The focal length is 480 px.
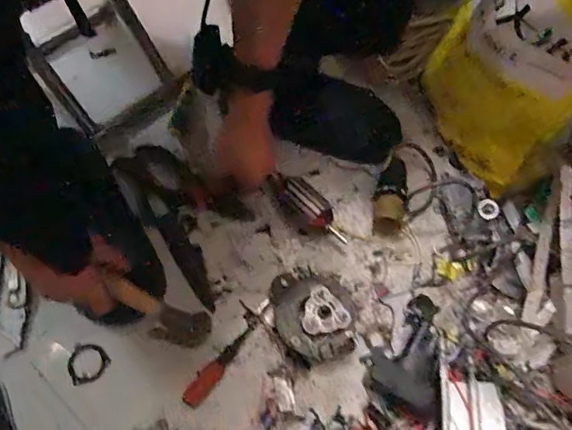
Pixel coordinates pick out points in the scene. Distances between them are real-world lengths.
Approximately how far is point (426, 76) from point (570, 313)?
38.0cm

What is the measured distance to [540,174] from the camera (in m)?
0.624

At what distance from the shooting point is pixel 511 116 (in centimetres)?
64.0

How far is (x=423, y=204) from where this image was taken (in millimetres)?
700

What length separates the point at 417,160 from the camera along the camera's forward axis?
2.346 feet

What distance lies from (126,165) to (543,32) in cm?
54.5

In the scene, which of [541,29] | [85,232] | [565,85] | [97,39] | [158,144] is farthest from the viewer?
[97,39]

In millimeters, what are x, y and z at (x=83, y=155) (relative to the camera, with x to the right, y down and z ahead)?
(-279, -82, 657)

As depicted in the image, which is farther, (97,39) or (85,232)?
(97,39)

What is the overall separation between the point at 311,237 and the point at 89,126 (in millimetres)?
348

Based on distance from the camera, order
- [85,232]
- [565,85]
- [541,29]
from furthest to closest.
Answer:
[85,232] > [565,85] > [541,29]

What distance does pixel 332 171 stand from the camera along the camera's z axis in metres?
0.715

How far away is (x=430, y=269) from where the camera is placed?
0.662 metres

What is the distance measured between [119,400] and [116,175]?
298 millimetres

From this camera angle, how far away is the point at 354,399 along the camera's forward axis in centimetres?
58.6

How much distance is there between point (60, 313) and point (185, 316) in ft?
0.509

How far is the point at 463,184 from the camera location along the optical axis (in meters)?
0.681

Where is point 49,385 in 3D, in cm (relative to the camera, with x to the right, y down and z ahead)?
(-28.3, 20.3, 57.0)

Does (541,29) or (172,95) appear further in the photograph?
(172,95)

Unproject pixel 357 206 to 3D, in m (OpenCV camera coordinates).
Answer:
(0.104, -0.012, 0.692)

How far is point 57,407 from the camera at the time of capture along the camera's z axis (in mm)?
561

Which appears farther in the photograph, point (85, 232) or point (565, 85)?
point (85, 232)
